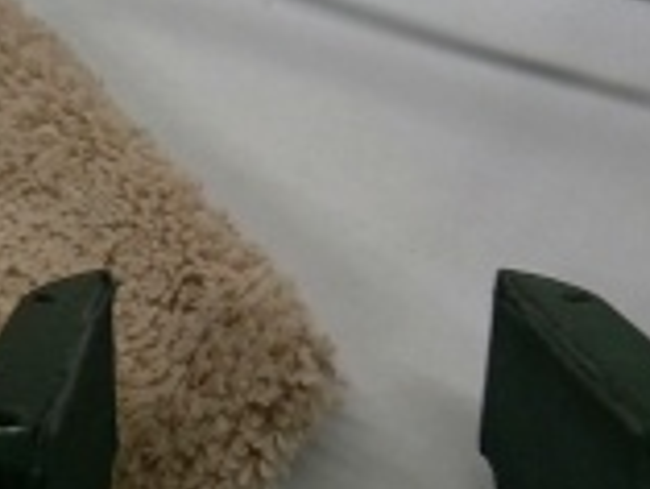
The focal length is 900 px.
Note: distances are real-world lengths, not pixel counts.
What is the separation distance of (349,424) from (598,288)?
41mm

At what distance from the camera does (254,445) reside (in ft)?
0.343

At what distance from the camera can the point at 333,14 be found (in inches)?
6.88

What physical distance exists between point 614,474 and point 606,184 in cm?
7.4

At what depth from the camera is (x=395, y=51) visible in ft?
0.545

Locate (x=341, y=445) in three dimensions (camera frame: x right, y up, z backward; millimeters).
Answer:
(2, -28, -123)

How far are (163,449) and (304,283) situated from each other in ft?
0.137

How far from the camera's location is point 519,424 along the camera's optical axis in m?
0.092

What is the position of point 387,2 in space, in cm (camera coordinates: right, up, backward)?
(1.1, 4.6, -17.4)

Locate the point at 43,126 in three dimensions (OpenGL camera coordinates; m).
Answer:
(-0.051, 0.022, -0.161)

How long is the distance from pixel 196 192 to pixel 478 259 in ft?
0.146

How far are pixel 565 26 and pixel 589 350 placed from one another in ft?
0.307

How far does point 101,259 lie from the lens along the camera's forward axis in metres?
0.137

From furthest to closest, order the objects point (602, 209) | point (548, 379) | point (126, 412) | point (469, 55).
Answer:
point (469, 55) → point (602, 209) → point (126, 412) → point (548, 379)

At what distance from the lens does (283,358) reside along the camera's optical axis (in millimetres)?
111

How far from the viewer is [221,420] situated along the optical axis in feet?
0.352

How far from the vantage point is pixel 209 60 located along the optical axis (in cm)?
17.4

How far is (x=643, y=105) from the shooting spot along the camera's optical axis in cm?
14.9

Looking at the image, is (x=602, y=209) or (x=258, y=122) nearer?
(x=602, y=209)

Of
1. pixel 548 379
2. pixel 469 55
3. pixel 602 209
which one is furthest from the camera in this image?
pixel 469 55

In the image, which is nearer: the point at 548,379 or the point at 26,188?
the point at 548,379

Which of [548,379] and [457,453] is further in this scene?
[457,453]

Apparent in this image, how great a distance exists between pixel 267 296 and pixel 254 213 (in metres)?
0.034
